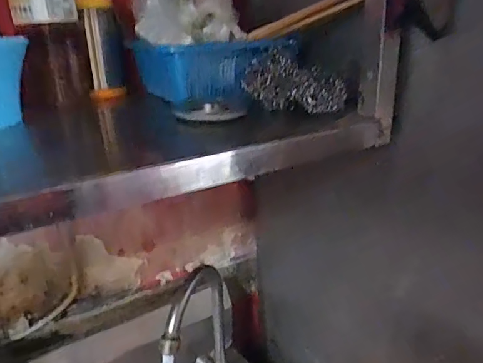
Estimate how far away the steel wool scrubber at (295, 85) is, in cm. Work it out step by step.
Edges: (250, 65), (342, 109)
Real size ≈ 10.5 cm
Apparent size = √((342 − 250)² + (109 − 65)²) = 102 px
Focal length ≈ 430 px
Depth = focal length × real size / apparent size = 430 × 10.5 / 102 = 44.3 cm
